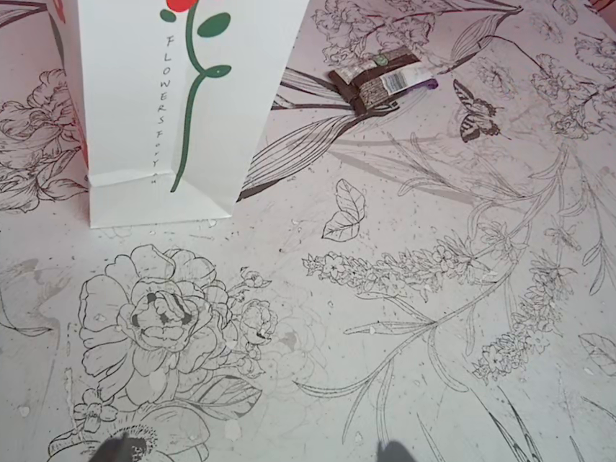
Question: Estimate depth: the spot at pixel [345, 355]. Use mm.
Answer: Roughly 375 millimeters.

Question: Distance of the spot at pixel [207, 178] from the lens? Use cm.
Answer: Around 33.8 centimeters.

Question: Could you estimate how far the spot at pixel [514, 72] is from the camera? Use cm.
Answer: Approximately 63.3 centimeters.

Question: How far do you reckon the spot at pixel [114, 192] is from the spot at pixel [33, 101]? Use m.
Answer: That's roughly 0.135 meters.

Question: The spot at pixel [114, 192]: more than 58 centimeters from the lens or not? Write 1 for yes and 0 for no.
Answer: 0

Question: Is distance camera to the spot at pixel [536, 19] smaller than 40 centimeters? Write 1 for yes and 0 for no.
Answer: 0

